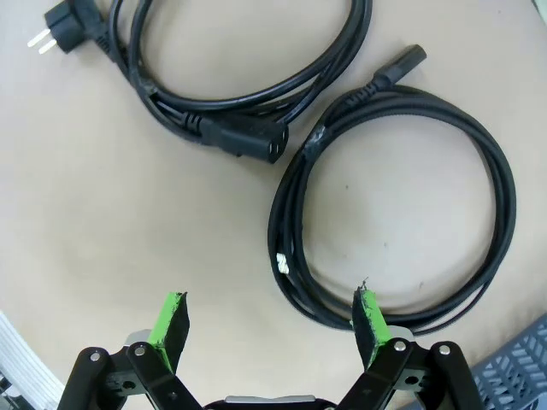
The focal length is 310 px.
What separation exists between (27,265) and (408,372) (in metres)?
0.308

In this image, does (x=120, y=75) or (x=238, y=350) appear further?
(x=238, y=350)

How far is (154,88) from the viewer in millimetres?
161

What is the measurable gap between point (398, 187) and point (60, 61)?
25.6 centimetres

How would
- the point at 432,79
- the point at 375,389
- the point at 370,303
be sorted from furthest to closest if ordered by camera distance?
the point at 432,79, the point at 370,303, the point at 375,389

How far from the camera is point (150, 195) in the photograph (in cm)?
19.4

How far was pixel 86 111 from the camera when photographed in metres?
0.182

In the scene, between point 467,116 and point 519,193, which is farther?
point 519,193

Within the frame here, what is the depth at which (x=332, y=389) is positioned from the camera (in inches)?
9.00

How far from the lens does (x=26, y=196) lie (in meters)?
0.203

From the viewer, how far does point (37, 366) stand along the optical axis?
0.468 m

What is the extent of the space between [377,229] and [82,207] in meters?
0.209

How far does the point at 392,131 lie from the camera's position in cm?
17.3

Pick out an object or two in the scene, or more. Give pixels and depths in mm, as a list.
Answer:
- small slim connector [402, 64]: 148 mm

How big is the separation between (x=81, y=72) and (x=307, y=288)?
0.711 ft

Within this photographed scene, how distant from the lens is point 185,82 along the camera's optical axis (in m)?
0.174

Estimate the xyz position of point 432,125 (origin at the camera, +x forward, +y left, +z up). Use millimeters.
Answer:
(169, -98, 53)

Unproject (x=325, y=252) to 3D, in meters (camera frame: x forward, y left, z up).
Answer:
(0.196, -0.033, -0.026)
